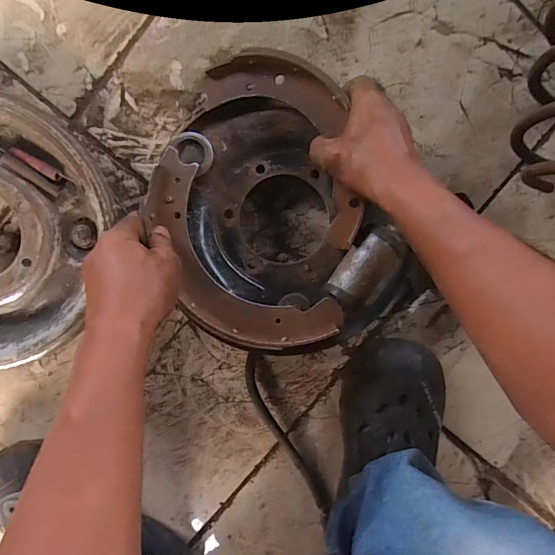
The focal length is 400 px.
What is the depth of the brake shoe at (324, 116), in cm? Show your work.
Opposite edges: (208, 71), (357, 234)
True size across the view: about 21.1 cm
Apparent size = sqrt((357 - 208)^2 + (234 - 71)^2) = 221 px
Distance = focal length * true size / apparent size = 400 * 21.1 / 221 = 38.2 cm
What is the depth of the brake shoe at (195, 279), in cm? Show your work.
Opposite edges: (155, 167), (329, 338)
True size across the view: about 22.6 cm
Apparent size = sqrt((329 - 155)^2 + (338 - 167)^2) = 244 px
Distance = focal length * true size / apparent size = 400 * 22.6 / 244 = 37.0 cm
